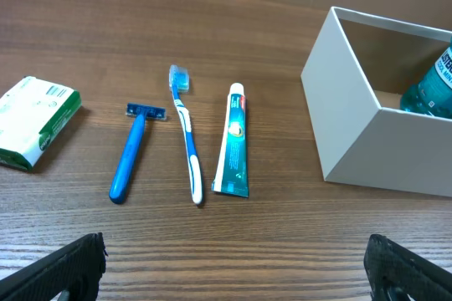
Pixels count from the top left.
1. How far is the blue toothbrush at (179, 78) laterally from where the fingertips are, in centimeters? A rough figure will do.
Left by 7 centimeters
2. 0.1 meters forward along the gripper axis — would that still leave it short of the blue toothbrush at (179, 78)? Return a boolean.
True
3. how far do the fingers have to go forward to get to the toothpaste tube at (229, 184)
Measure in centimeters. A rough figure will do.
14 centimeters
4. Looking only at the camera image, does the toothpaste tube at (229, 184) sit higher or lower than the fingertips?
Higher
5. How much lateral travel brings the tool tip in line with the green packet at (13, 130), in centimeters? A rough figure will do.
Left by 19 centimeters
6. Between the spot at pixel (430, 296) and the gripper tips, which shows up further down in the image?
The spot at pixel (430, 296)
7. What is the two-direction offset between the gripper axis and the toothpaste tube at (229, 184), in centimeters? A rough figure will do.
Left by 1 centimeter and down by 7 centimeters
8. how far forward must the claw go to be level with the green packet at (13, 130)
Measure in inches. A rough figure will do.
5 inches
